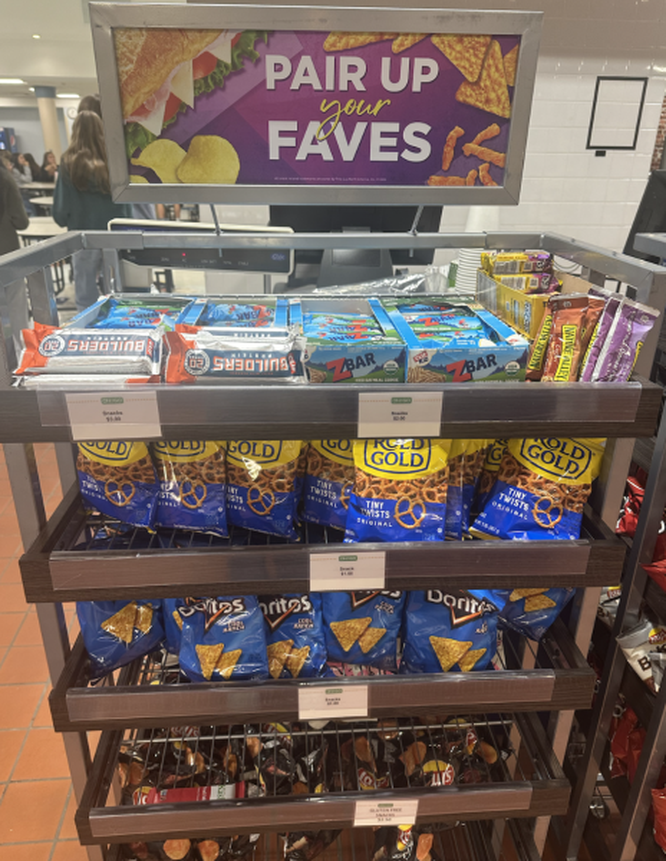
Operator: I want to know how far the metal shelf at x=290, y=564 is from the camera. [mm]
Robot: 1093 mm
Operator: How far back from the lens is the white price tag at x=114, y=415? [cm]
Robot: 99.8 cm
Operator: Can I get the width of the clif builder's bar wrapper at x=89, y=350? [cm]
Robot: 5.0 cm
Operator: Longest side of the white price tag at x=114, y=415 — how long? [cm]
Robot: 10.0 cm
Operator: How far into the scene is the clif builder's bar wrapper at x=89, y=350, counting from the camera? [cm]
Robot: 103.4 cm
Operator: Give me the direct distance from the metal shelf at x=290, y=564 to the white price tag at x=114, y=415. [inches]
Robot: 11.1 in
